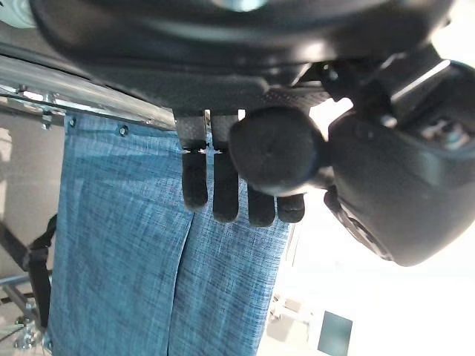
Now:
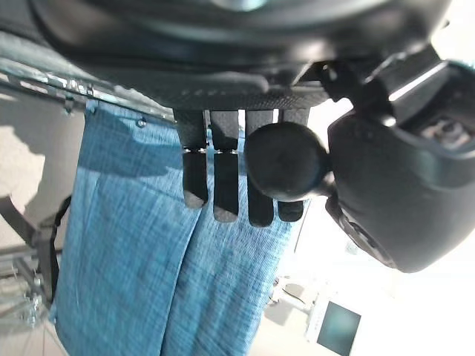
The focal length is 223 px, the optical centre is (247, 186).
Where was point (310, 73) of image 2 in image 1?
on the gripper
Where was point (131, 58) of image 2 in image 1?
on the gripper
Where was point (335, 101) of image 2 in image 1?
on the gripper
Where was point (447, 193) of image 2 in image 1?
on the gripper
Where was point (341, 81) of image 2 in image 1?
on the gripper
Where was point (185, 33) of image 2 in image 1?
on the gripper
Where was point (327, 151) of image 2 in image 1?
on the gripper
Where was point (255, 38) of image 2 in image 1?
on the gripper
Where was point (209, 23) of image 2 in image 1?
on the gripper
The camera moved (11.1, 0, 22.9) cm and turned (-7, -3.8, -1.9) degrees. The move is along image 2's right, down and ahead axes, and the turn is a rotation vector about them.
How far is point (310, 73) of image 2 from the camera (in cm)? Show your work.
Match in image 1: it moves with the camera, so can't triangulate
Estimated depth: about 6.8 cm
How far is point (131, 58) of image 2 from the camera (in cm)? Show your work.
Match in image 1: it moves with the camera, so can't triangulate
Estimated depth: about 5.0 cm
